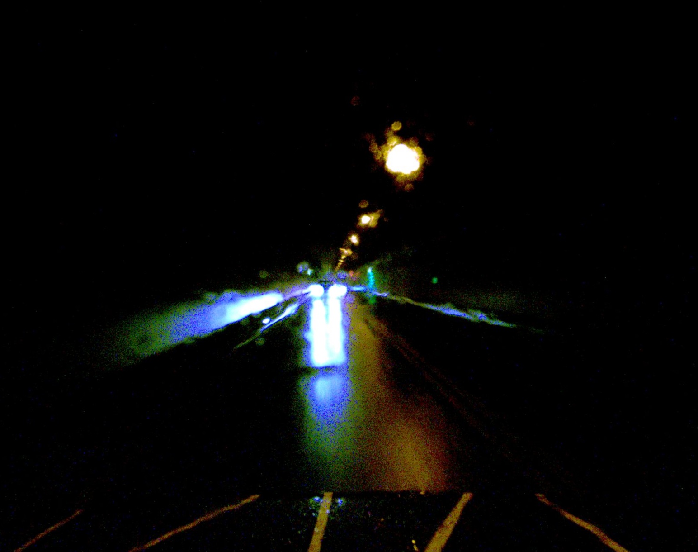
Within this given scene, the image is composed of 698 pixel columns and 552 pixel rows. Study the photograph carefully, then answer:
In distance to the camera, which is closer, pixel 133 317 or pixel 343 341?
pixel 133 317

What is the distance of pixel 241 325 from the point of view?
14117mm

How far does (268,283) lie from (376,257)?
3429 centimetres

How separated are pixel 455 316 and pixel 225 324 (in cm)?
915

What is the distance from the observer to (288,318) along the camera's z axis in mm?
18204

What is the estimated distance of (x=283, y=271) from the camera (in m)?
31.8

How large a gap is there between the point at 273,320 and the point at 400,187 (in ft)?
23.1

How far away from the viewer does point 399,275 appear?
40931 mm

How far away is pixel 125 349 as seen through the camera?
678cm

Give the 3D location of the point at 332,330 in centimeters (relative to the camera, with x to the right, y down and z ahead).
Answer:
(-53, 177, 1334)

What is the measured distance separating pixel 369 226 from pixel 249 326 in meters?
14.0

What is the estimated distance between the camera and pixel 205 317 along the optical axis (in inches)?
435

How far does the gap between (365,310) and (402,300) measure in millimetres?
8562

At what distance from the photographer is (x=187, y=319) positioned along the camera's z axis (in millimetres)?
9872

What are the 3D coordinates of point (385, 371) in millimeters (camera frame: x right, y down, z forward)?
(654, 1722, 7409)

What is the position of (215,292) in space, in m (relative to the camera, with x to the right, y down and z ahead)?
(-4.15, 0.52, 12.63)

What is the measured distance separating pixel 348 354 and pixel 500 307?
953 cm

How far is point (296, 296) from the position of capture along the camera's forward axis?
1559 inches

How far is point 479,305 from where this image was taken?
18920 millimetres
